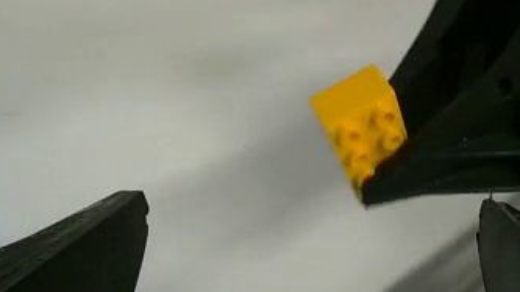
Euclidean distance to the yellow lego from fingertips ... 10.2 centimetres
